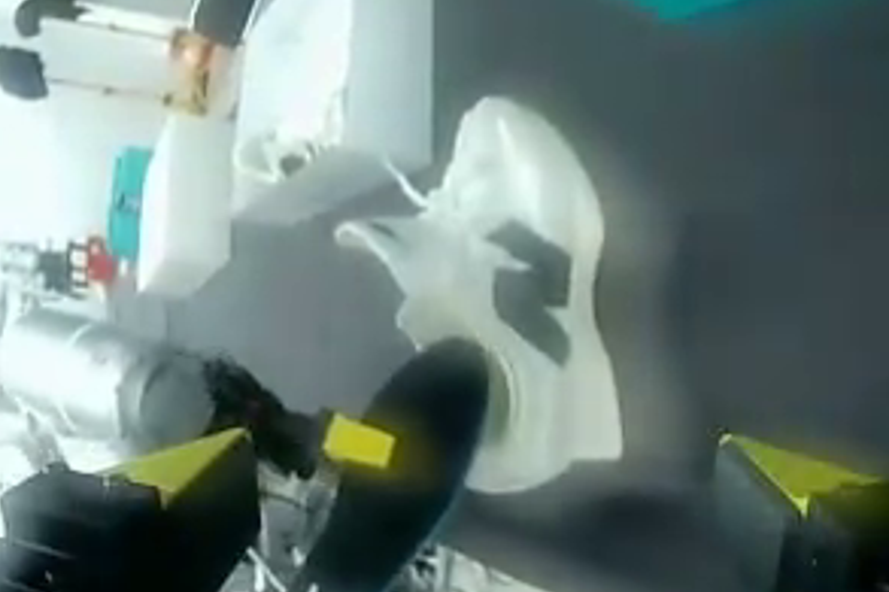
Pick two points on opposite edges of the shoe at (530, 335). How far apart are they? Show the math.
Real size ≈ 22.5 cm
Endpoints: (446, 175), (596, 459)
Apparent size = sqrt((596 - 446)^2 + (459 - 175)^2) = 321 px
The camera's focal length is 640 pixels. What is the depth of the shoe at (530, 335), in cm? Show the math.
Distance from the camera = focal length * real size / apparent size = 640 * 22.5 / 321 = 44.9 cm
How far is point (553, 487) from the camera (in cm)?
45.1
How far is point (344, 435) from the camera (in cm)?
36.2
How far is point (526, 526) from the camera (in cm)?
46.7
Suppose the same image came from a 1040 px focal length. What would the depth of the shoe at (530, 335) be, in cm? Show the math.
Distance from the camera = focal length * real size / apparent size = 1040 * 22.5 / 321 = 72.9 cm
